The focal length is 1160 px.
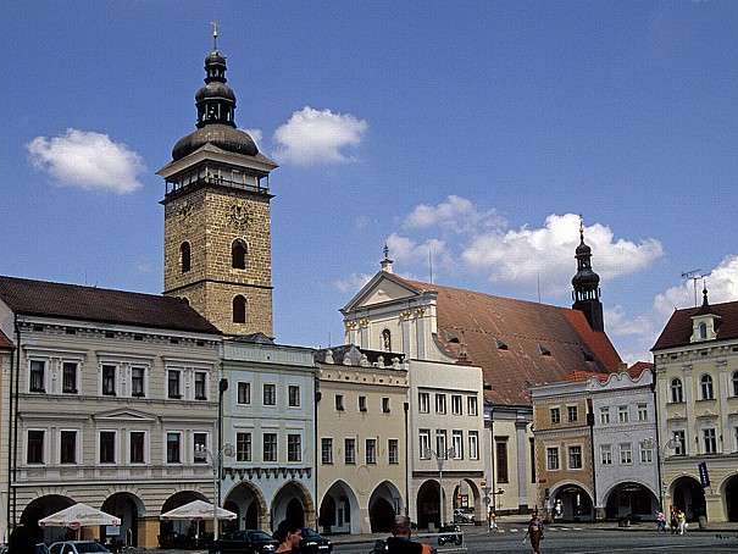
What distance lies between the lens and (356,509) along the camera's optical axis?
6107 centimetres

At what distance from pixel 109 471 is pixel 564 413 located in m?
32.3

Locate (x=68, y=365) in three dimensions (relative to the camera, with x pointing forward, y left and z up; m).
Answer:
(48.71, 12.59, -3.71)

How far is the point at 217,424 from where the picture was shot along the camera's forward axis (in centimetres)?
5421

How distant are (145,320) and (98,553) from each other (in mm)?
19014

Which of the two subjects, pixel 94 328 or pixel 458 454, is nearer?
pixel 94 328

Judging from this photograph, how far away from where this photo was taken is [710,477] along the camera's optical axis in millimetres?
62500

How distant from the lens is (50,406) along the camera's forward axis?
47.8m

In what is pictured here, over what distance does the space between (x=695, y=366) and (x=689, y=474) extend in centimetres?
592

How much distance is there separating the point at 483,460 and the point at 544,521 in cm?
553

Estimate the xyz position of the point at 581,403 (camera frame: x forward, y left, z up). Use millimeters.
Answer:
(70975, -13014, -7741)

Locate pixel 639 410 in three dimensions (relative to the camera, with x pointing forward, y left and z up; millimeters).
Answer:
(67144, -15713, -7751)

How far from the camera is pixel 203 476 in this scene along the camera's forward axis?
174 feet

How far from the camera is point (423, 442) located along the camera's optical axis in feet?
216

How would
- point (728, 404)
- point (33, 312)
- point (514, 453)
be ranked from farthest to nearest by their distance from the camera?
point (514, 453)
point (728, 404)
point (33, 312)

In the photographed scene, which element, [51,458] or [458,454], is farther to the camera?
[458,454]

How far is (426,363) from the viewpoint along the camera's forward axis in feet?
219

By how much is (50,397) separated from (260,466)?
39.6ft

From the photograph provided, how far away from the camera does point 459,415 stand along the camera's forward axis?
226 ft

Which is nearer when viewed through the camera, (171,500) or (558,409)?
(171,500)

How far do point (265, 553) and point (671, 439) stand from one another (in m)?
32.7

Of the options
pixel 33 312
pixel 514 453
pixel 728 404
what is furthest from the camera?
pixel 514 453

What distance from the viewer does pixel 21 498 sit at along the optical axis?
46.3 m
